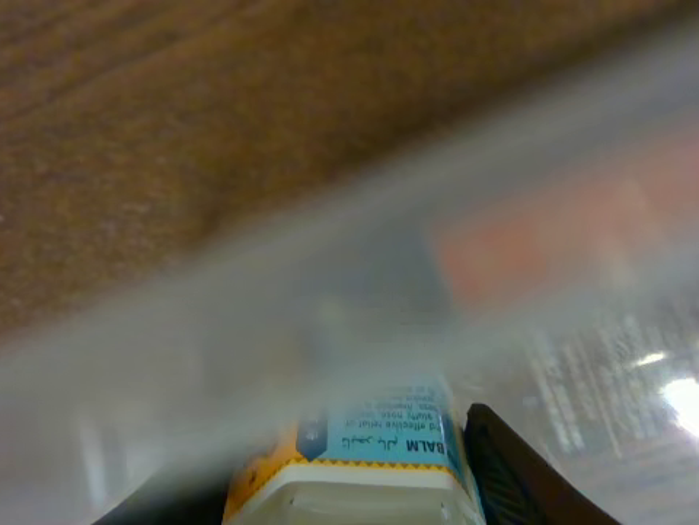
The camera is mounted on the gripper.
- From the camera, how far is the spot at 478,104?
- 108mm.
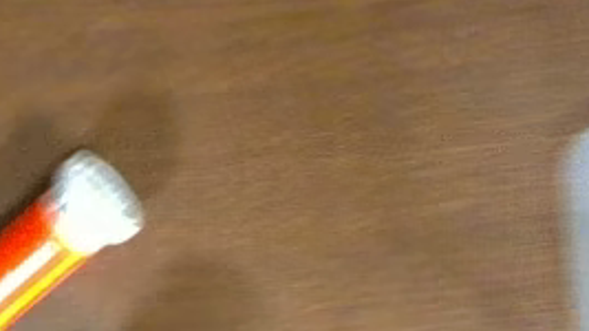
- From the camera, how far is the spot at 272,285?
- 266mm.
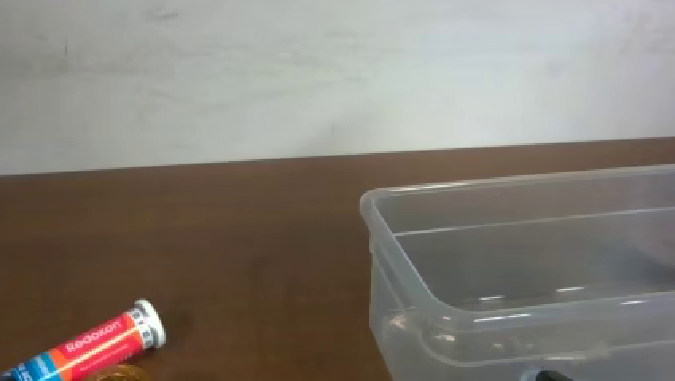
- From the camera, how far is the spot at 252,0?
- 546mm.
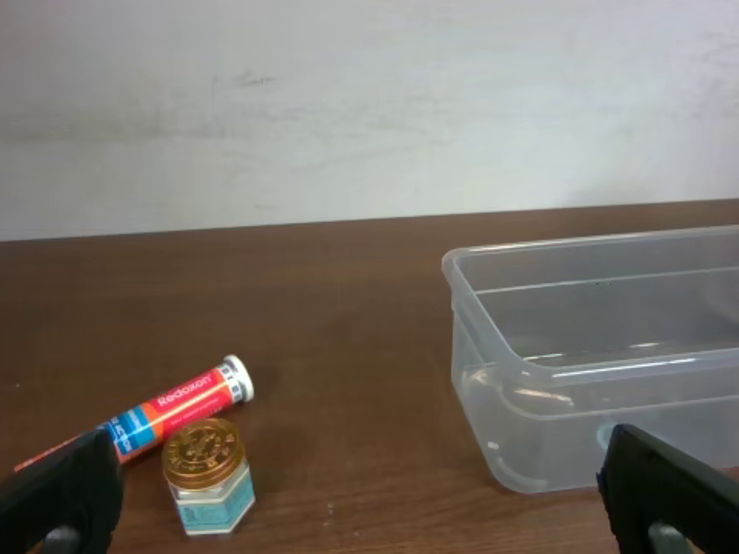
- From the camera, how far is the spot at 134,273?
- 516mm.
